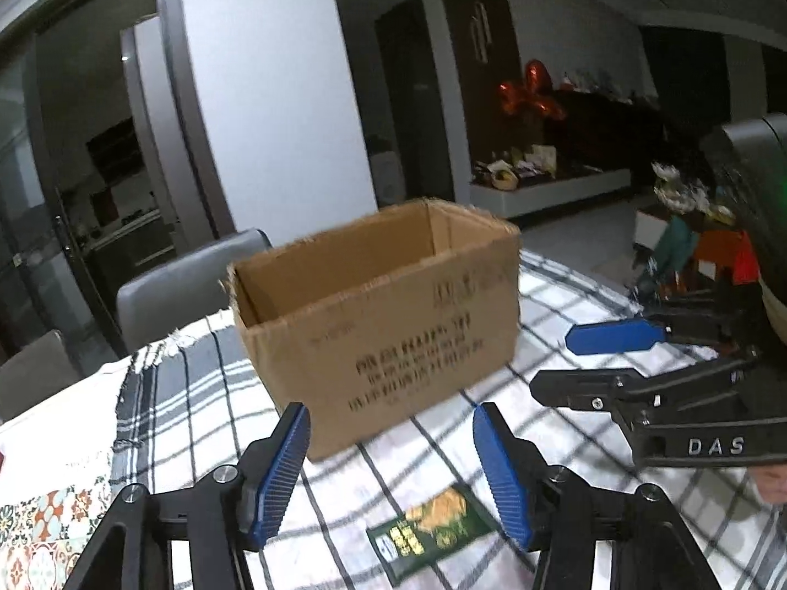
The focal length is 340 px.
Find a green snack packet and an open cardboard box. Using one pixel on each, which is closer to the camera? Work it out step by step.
Green snack packet: pixel (429, 526), depth ≈ 21.0 cm
Open cardboard box: pixel (379, 323), depth ≈ 23.7 cm
Comparison: 21.0 < 23.7
Answer: green snack packet
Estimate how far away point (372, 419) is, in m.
0.285
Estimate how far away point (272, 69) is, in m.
0.940
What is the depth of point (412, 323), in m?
0.251
